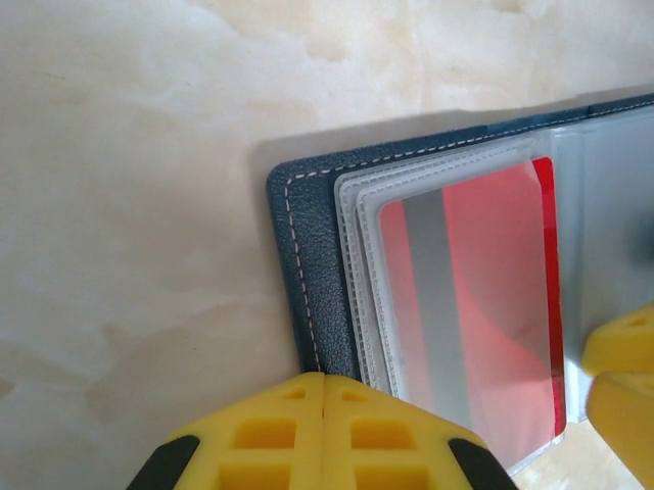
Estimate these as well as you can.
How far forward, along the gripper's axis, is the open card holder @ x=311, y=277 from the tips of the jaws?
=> About 0.6 cm.
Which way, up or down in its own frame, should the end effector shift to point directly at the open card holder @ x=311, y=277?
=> Up.
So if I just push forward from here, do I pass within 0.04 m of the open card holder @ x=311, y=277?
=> yes
